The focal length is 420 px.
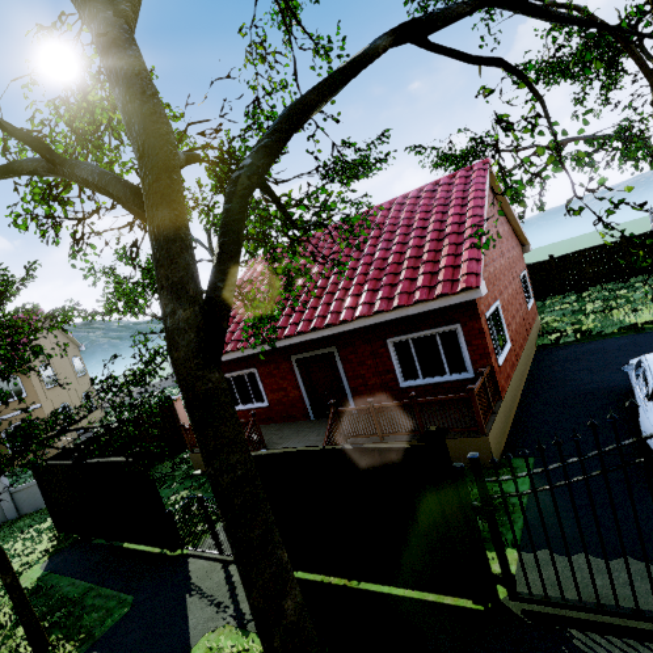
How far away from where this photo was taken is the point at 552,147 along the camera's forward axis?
626 centimetres

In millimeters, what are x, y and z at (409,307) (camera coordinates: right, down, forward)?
(2025, -444, 10499)

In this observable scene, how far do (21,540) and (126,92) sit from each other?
15.7 metres

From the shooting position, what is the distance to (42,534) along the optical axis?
13.2 meters

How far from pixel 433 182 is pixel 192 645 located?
14.3m

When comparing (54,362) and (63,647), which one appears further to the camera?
(54,362)

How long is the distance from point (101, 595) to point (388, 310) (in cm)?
931

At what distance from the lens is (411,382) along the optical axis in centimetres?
1162

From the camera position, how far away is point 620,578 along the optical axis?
5556 millimetres

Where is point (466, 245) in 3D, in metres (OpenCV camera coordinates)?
(3.46, -1.99, 10.84)

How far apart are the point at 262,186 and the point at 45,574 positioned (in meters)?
11.9

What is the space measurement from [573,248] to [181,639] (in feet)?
199

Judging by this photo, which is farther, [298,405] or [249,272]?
[249,272]

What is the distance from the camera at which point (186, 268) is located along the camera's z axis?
3.87 meters

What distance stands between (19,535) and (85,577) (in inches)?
264

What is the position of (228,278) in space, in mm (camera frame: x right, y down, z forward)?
(-971, -465, 4123)

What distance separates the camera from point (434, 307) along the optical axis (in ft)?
33.5

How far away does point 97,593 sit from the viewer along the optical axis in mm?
8798

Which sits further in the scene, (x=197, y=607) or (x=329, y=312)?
(x=329, y=312)

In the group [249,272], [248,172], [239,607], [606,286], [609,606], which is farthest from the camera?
[606,286]

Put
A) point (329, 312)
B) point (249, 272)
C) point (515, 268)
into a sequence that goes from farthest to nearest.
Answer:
point (249, 272) > point (515, 268) > point (329, 312)

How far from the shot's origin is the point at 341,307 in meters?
12.1

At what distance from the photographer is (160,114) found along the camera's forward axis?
3997mm
